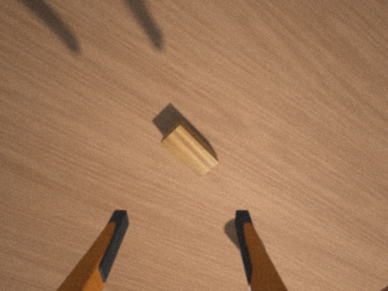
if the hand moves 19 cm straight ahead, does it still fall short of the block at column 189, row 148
no

